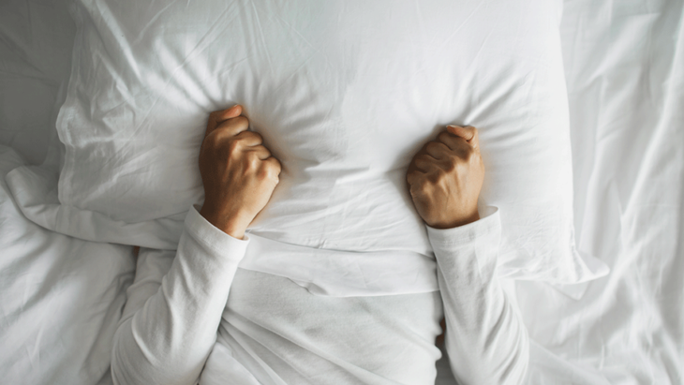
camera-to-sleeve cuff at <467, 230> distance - 528 mm.
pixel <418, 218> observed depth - 544 mm.
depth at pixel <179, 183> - 551 mm.
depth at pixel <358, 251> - 539 mm.
